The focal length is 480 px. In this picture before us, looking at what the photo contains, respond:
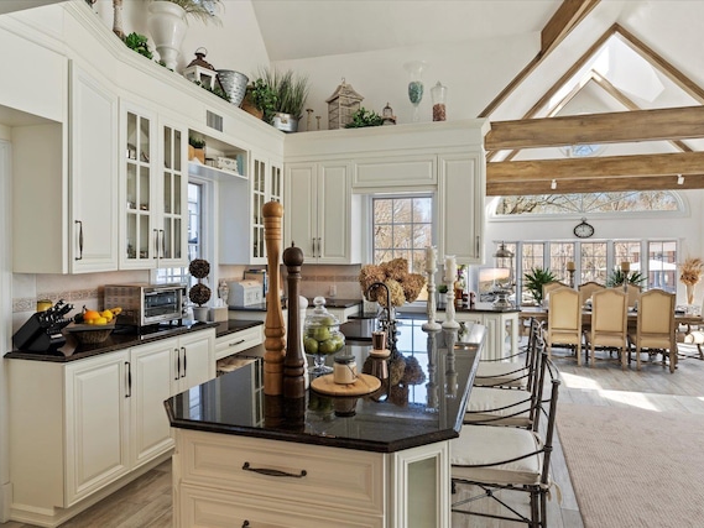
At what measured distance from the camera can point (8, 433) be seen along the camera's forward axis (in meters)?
2.57

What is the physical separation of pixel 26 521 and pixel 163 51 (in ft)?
10.1

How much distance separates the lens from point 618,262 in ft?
32.2

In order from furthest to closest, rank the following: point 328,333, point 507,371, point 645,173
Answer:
1. point 645,173
2. point 507,371
3. point 328,333

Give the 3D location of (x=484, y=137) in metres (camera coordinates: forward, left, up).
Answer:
(5.14, -1.43, 1.36)

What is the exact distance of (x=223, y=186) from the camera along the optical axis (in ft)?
15.2

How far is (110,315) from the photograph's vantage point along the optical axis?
2.81 m

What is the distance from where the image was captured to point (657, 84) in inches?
297

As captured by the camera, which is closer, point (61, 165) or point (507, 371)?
point (61, 165)

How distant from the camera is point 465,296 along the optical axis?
5132mm

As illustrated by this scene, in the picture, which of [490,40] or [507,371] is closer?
[507,371]

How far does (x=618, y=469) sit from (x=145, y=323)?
131 inches

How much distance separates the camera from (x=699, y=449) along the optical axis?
3.60 metres

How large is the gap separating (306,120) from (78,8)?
3233mm

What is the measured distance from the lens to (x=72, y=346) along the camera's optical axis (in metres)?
2.66

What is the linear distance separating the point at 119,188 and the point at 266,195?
2006 mm

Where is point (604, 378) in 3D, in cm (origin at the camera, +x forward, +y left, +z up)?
(582, -310, -141)

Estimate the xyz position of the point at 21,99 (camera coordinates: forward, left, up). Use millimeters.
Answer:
(2279, 1536, 766)

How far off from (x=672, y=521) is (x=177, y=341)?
3.11 meters

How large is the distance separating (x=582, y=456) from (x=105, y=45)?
4.17 metres

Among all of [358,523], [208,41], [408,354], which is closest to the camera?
[358,523]

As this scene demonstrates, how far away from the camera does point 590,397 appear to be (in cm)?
500

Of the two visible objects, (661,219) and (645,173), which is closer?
(645,173)
